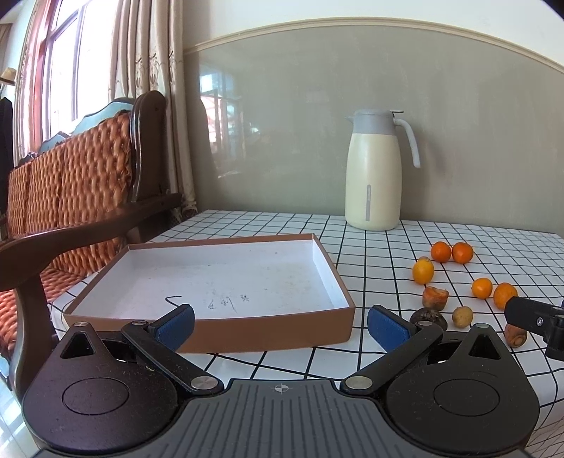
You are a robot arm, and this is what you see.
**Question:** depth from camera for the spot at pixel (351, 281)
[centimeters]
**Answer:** approximately 38.3 cm

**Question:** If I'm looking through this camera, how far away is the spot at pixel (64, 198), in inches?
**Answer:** approximately 30.1 in

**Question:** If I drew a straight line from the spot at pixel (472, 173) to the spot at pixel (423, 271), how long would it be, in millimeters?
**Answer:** approximately 455 mm

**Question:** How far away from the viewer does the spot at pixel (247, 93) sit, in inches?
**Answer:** approximately 26.8 in

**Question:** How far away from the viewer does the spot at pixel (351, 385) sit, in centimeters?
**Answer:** approximately 6.0 cm

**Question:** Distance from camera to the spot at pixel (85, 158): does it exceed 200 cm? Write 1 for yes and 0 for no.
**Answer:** 0

